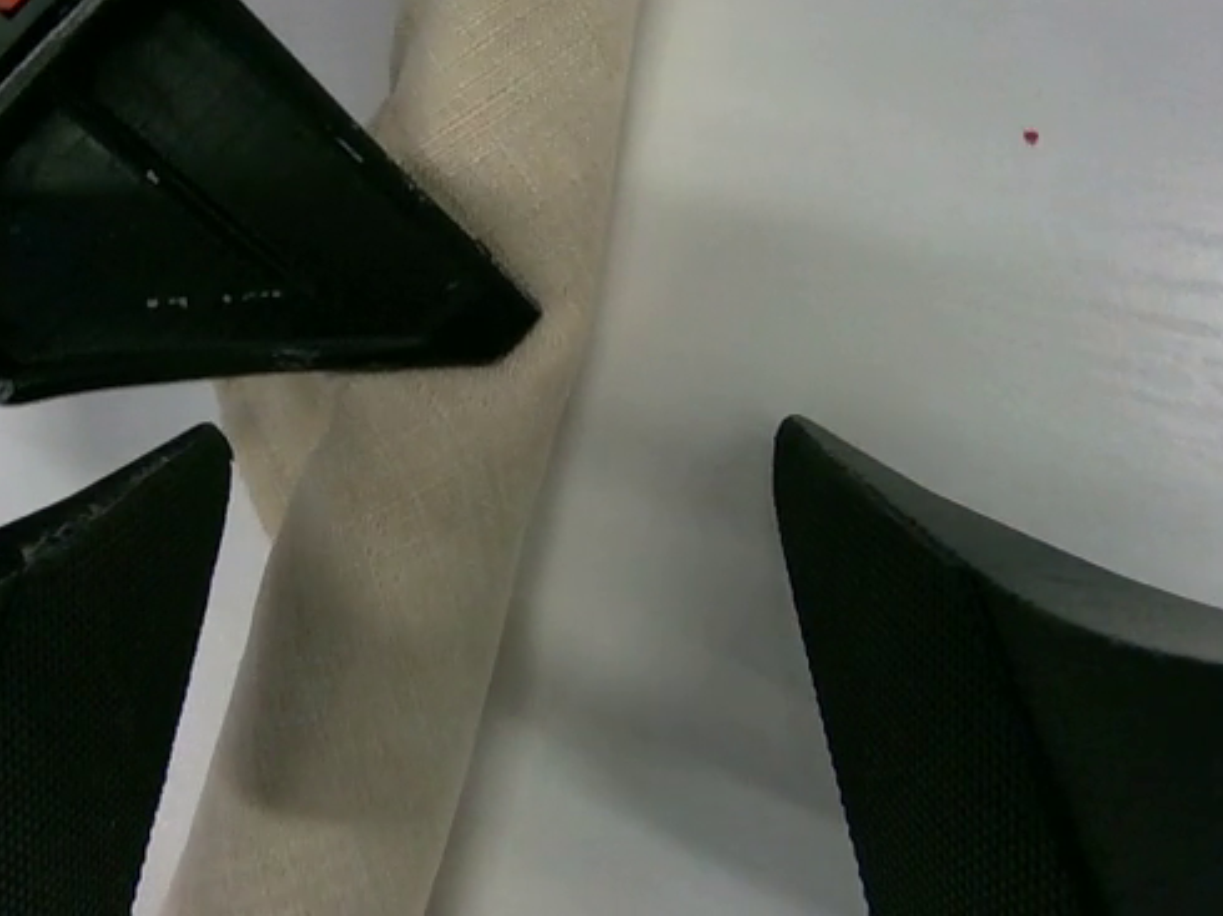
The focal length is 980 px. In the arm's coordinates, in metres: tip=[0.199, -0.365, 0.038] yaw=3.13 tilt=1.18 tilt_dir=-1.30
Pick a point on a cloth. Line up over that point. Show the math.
Cloth: at (393, 480)
Going straight down, the gripper lands at: (567, 453)
Offset right in the picture ≈ -0.020 m
Offset up in the picture ≈ -0.004 m
Picture right, in the arm's axes = (cos(yaw), sin(yaw)) = (cos(3.13), sin(3.13)) = (-1.000, 0.012)
Picture up, in the arm's axes = (-sin(yaw), cos(yaw)) = (-0.012, -1.000)
Move = offset right × picture right + offset up × picture up = -0.020 × (-1.000, 0.012) + (-0.004) × (-0.012, -1.000) = (0.020, 0.004) m
Target = tip + move = (0.199, -0.365) + (0.020, 0.004) = (0.219, -0.361) m
Length of the move = √(0.020² + 0.004²) = 0.02040 m
Lined up already (within 0.02 m)? 0.02040 ≥ 0.02, so no
